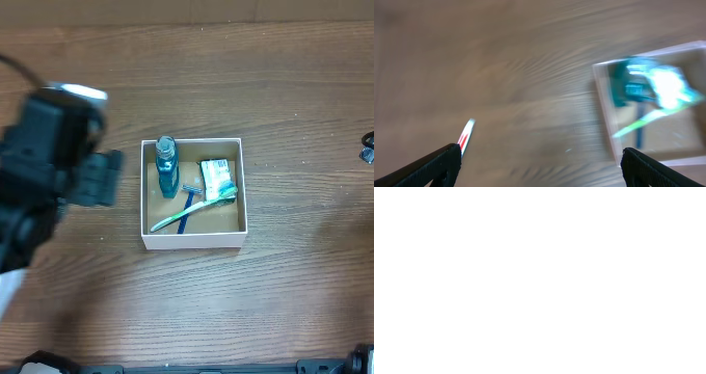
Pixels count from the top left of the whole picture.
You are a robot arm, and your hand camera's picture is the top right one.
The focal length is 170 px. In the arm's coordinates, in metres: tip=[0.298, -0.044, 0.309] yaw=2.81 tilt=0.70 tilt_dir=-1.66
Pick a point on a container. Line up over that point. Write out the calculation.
Container: pixel (669, 134)
Spot straight below the gripper: (566, 136)
Offset right in the picture ≈ 0.219 m
Offset up in the picture ≈ 0.009 m
Picture right, in the arm's axes = (cos(yaw), sin(yaw)) = (cos(2.81), sin(2.81)) = (-0.946, 0.326)
Picture up, in the arm's axes = (-sin(yaw), cos(yaw)) = (-0.326, -0.946)
Move = offset right × picture right + offset up × picture up = 0.219 × (-0.946, 0.326) + 0.009 × (-0.326, -0.946) = (-0.210, 0.063) m
New position = tip + move = (0.298, -0.044) + (-0.210, 0.063) = (0.088, 0.019) m
Distance to move = √((-0.210)² + 0.063²) = 0.219 m
Lined up before moving (within 0.02 m)? 0.219 ≥ 0.02, so no
